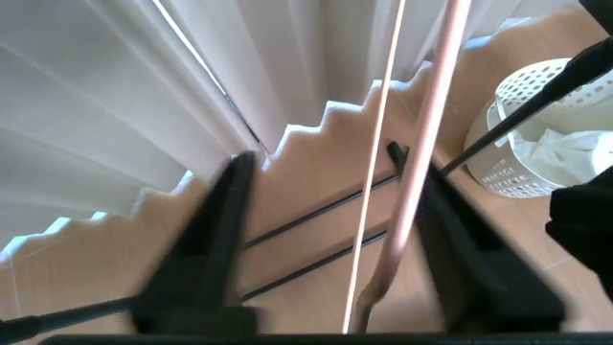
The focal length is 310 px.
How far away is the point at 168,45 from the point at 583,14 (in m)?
1.63

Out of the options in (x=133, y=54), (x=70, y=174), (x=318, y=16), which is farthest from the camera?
(x=70, y=174)

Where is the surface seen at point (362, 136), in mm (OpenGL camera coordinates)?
(232, 141, -1230)

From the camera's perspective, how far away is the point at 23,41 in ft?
1.50

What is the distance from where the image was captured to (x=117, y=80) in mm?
599

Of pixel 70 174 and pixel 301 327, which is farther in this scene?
pixel 301 327

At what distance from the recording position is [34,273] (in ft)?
3.93

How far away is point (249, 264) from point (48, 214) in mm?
715

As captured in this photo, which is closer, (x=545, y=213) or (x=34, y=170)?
(x=34, y=170)

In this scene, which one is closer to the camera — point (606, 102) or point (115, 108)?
point (115, 108)

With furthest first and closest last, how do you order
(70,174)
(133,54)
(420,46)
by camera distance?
(420,46) → (70,174) → (133,54)

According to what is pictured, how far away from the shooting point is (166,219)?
3.961 feet

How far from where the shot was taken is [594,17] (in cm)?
125.9

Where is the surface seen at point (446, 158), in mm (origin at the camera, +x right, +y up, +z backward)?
(538, 52, -1170)

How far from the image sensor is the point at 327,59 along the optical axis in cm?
94.0

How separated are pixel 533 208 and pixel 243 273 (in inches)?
41.67

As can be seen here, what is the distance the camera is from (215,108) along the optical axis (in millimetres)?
764

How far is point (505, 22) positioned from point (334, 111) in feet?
2.57

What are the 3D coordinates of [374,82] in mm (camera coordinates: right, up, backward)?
(294, 369, -1286)

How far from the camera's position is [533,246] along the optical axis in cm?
106.5

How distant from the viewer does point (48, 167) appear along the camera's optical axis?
80.0cm

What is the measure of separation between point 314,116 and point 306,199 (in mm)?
311

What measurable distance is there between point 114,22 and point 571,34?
163.0cm
